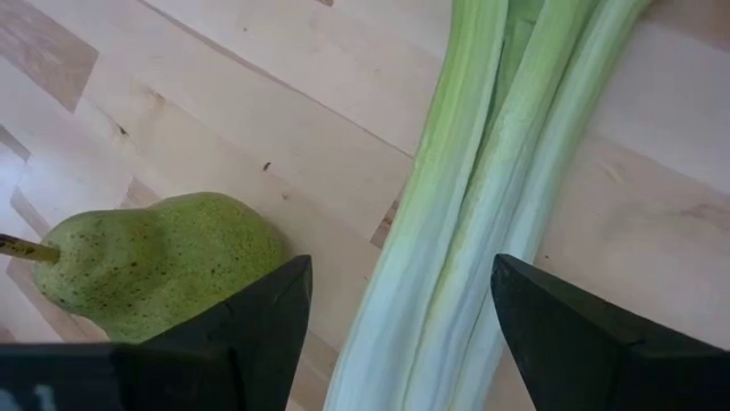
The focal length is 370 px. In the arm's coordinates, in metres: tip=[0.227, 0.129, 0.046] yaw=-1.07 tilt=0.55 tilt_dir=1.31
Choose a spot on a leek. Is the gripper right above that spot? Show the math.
Leek: pixel (479, 217)
Going straight down, the gripper lands at: (422, 260)
Gap right in the image ≈ 0.018 m
Gap up in the image ≈ 0.014 m
Image right, in the arm's axes = (cos(yaw), sin(yaw)) = (cos(-1.07), sin(-1.07)) = (0.480, -0.877)
Image up, in the arm's axes = (-sin(yaw), cos(yaw)) = (0.877, 0.480)
Move = gap right * image right + gap up * image up = 0.018 * (0.480, -0.877) + 0.014 * (0.877, 0.480) = (0.021, -0.009) m
New position = tip + move = (0.227, 0.129) + (0.021, -0.009) = (0.248, 0.120) m
Distance to move = sqrt(0.021^2 + (-0.009)^2) = 0.023 m
Lined up (within 0.02 m)? 0.023 >= 0.02, so no
